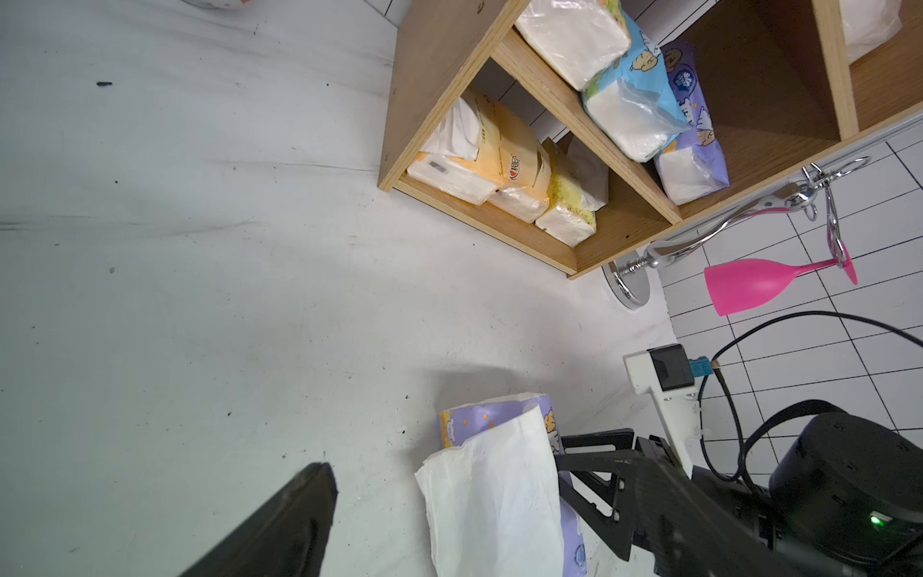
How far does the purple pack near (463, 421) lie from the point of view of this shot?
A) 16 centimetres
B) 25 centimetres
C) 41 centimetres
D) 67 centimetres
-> B) 25 centimetres
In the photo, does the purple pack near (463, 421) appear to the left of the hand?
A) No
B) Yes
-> B) Yes
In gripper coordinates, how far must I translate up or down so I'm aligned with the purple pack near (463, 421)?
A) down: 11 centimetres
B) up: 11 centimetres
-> A) down: 11 centimetres
